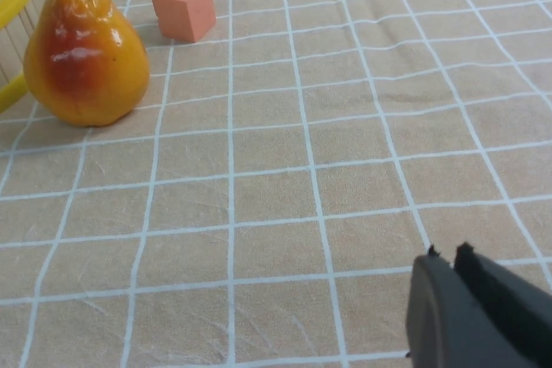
From the viewpoint of this photo, the pear is 32.6 cm away.
In reality, the pear is 8.2 cm wide.
